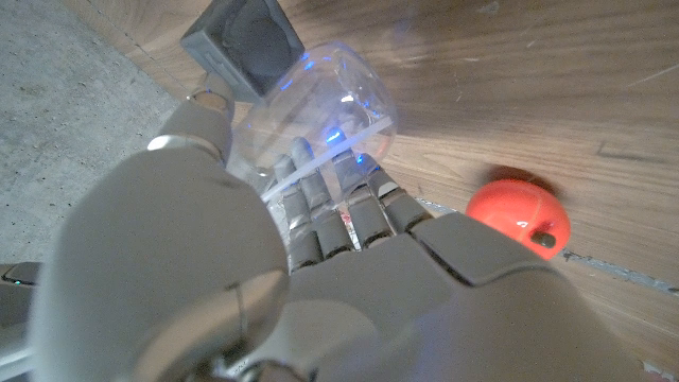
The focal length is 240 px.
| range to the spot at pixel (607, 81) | 9.8 centimeters |
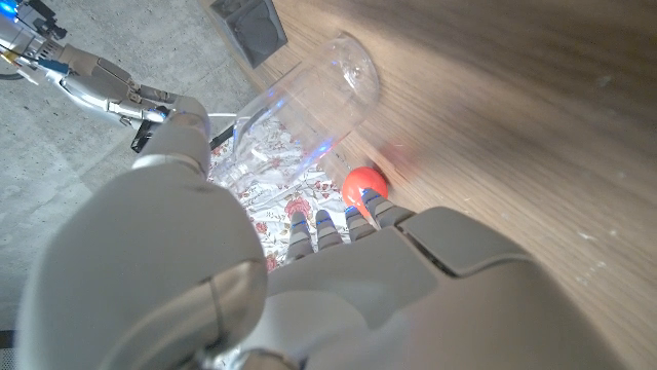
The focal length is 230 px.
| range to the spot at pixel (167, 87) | 85.4 centimeters |
